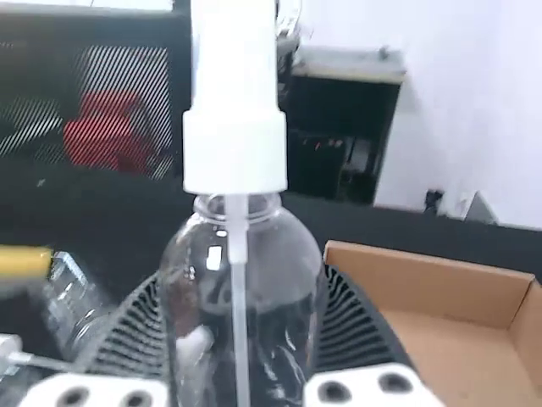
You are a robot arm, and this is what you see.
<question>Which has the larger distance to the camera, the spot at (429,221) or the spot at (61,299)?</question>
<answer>the spot at (429,221)</answer>
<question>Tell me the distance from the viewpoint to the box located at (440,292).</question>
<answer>32.0 cm</answer>
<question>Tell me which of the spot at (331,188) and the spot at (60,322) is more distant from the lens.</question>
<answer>the spot at (331,188)</answer>
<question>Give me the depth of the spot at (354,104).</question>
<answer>158.8 cm</answer>
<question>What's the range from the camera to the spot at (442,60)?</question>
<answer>145.8 cm</answer>
